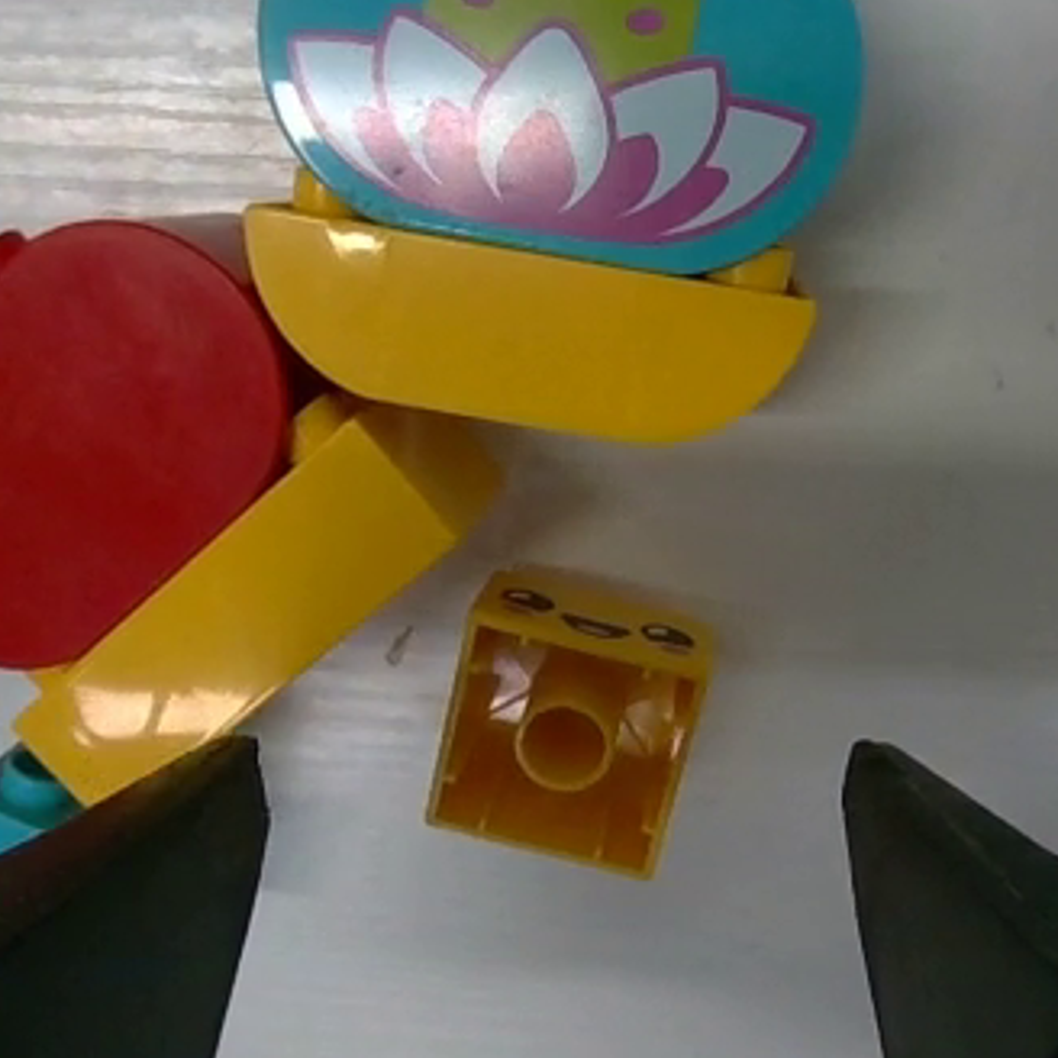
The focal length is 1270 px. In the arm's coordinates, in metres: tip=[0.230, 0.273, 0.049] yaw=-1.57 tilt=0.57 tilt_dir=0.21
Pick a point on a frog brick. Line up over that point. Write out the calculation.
Frog brick: at (553, 40)
Spot straight below the gripper: (573, 719)
Error right in the picture ≈ 0.000 m
Error up in the picture ≈ 0.080 m
Picture right, in the arm's axes = (cos(yaw), sin(yaw)) = (cos(-1.57), sin(-1.57)) = (0.001, -1.000)
Picture up, in the arm's axes = (-sin(yaw), cos(yaw)) = (1.000, 0.001)
Move = error right × picture right + error up × picture up = 0.000 × (0.001, -1.000) + 0.080 × (1.000, 0.001) = (0.080, 0.000) m
Target = tip + move = (0.230, 0.273) + (0.080, 0.000) = (0.310, 0.273) m
Length of the move = √(0.080² + 0.000²) = 0.080 m
Lined up already (within 0.02 m)? 0.080 ≥ 0.02, so no
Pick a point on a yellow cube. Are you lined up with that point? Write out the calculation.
Yellow cube: at (572, 720)
Spot straight below the gripper: (573, 719)
Error right in the picture ≈ -0.001 m
Error up in the picture ≈ -0.002 m
Picture right, in the arm's axes = (cos(yaw), sin(yaw)) = (cos(-1.57), sin(-1.57)) = (0.001, -1.000)
Picture up, in the arm's axes = (-sin(yaw), cos(yaw)) = (1.000, 0.001)
Move = error right × picture right + error up × picture up = -0.001 × (0.001, -1.000) + (-0.002) × (1.000, 0.001) = (-0.002, 0.001) m
Target = tip + move = (0.230, 0.273) + (-0.002, 0.001) = (0.228, 0.274) m
Length of the move = √((-0.002)² + 0.001²) = 0.002 m
Lined up (within 0.02 m)? 0.002 < 0.02, so yes
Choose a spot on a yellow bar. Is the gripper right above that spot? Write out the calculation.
Yellow bar: at (230, 624)
Spot straight below the gripper: (573, 719)
Error right in the picture ≈ -0.040 m
Error up in the picture ≈ 0.015 m
Picture right, in the arm's axes = (cos(yaw), sin(yaw)) = (cos(-1.57), sin(-1.57)) = (0.001, -1.000)
Picture up, in the arm's axes = (-sin(yaw), cos(yaw)) = (1.000, 0.001)
Move = error right × picture right + error up × picture up = -0.040 × (0.001, -1.000) + 0.015 × (1.000, 0.001) = (0.015, 0.040) m
Target = tip + move = (0.230, 0.273) + (0.015, 0.040) = (0.245, 0.313) m
Length of the move = √(0.015² + 0.040²) = 0.043 m
Lined up (within 0.02 m)? 0.043 ≥ 0.02, so no
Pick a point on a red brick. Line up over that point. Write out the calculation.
Red brick: at (69, 462)
Spot straight below the gripper: (573, 719)
Error right in the picture ≈ -0.058 m
Error up in the picture ≈ 0.035 m
Picture right, in the arm's axes = (cos(yaw), sin(yaw)) = (cos(-1.57), sin(-1.57)) = (0.001, -1.000)
Picture up, in the arm's axes = (-sin(yaw), cos(yaw)) = (1.000, 0.001)
Move = error right × picture right + error up × picture up = -0.058 × (0.001, -1.000) + 0.035 × (1.000, 0.001) = (0.035, 0.058) m
Target = tip + move = (0.230, 0.273) + (0.035, 0.058) = (0.265, 0.331) m
Length of the move = √(0.035² + 0.058²) = 0.068 m
Lined up already (within 0.02 m)? 0.068 ≥ 0.02, so no
